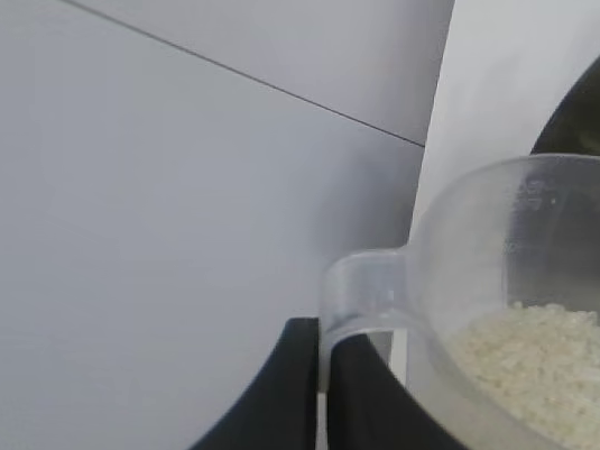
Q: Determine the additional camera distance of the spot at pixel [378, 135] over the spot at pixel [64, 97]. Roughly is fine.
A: 5 inches
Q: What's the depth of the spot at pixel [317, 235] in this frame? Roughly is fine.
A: 20 inches
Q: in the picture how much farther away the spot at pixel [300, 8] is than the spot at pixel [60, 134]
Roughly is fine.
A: 3 inches
